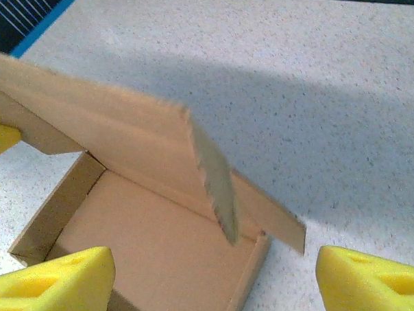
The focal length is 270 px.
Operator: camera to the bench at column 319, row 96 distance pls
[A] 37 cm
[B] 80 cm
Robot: [A] 37 cm
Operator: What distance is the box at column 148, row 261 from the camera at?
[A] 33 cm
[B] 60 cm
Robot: [A] 33 cm
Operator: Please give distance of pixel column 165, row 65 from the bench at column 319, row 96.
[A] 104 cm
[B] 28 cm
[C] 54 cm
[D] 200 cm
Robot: [B] 28 cm
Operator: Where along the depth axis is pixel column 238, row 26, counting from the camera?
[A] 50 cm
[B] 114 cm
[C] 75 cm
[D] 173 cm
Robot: [A] 50 cm
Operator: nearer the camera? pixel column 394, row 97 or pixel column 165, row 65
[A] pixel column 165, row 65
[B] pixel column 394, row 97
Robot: [B] pixel column 394, row 97
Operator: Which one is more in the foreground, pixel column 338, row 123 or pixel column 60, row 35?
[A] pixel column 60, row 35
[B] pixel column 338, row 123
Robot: [B] pixel column 338, row 123
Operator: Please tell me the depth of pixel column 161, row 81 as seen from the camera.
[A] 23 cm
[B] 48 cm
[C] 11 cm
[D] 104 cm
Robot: [B] 48 cm
